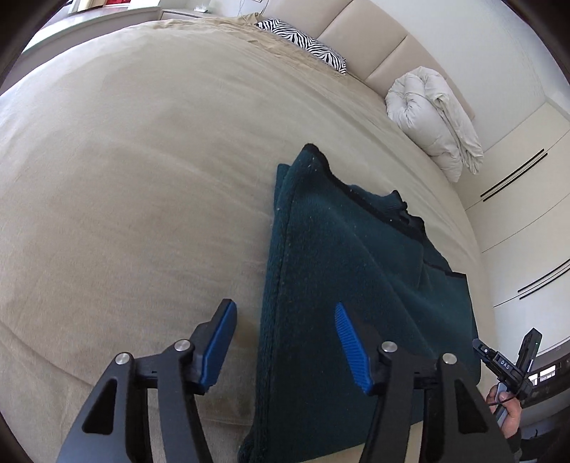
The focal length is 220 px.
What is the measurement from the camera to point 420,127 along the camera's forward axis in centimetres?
81.7

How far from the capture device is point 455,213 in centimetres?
67.5

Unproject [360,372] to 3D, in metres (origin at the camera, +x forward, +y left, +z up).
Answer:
(0.069, -0.029, -0.049)

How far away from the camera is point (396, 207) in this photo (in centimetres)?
27.0

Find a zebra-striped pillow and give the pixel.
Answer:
[303, 45]

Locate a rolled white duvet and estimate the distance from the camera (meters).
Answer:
[431, 118], 0.766 meters

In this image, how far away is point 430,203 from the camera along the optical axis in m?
0.478

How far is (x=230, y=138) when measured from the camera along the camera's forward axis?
180 mm

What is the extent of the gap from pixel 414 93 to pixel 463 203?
1307 millimetres

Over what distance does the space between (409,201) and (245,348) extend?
40.2 centimetres

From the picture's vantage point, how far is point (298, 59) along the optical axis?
61.5cm

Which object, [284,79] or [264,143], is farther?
[284,79]

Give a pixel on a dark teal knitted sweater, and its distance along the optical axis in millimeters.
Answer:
(356, 271), 162 millimeters

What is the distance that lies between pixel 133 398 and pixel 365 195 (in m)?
0.272

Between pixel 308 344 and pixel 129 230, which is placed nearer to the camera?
pixel 129 230

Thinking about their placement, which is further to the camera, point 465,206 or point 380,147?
point 465,206

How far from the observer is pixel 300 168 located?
0.180 m

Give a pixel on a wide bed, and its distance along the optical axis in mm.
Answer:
(125, 178), 110 mm

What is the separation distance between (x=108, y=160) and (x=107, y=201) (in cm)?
3.6

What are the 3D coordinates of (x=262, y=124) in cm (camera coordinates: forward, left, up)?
(21.8, 2.5, 13.6)

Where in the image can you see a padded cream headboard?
[360,39]

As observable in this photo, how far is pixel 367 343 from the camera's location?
76 mm
